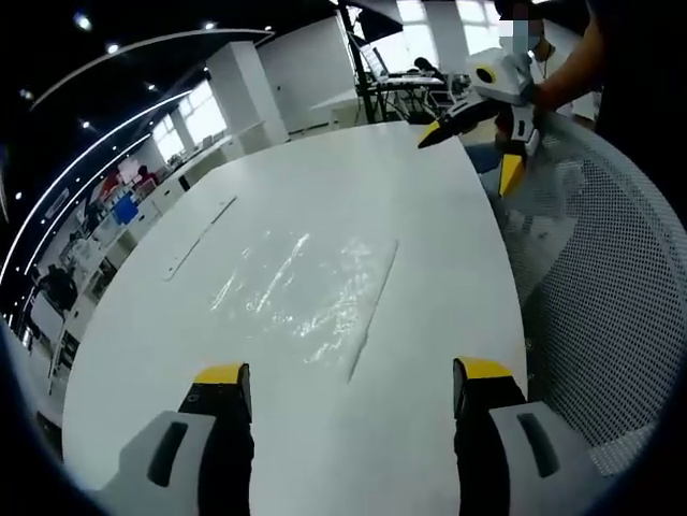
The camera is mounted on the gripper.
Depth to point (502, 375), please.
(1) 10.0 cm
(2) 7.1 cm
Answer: 2
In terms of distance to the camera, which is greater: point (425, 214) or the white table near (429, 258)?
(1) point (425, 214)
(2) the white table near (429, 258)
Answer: 1
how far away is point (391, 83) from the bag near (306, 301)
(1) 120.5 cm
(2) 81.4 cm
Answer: 2
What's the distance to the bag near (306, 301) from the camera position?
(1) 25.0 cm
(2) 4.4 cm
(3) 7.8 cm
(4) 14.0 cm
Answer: 1
